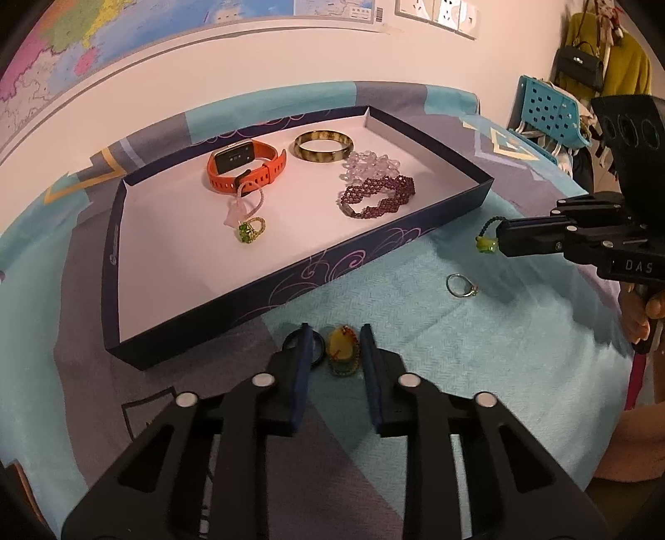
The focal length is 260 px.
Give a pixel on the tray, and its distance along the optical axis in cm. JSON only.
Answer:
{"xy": [291, 287], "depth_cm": 13.0}

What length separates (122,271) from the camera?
0.135 meters

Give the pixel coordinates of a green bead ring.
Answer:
(486, 244)

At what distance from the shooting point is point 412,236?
0.166 metres

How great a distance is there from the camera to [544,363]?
0.116 m

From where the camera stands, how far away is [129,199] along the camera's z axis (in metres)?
0.178

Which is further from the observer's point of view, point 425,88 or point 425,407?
point 425,88

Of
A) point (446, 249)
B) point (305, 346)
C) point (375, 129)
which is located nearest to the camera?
point (305, 346)

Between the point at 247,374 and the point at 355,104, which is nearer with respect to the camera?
the point at 247,374

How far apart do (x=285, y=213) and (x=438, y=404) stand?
157 mm

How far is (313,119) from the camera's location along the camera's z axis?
0.252 meters

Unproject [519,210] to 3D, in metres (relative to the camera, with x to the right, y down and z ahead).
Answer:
(0.193, -0.060, 0.210)

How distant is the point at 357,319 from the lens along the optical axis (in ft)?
0.448

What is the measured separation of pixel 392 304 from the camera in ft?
0.469

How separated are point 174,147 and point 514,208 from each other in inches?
15.86

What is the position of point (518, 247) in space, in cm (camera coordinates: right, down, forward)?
(11.2, -1.2, 12.6)

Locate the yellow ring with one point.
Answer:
(343, 350)

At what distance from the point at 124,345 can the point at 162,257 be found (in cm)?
8.1

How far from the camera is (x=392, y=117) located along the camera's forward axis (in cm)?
25.3

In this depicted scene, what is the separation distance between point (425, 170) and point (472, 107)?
0.435 m
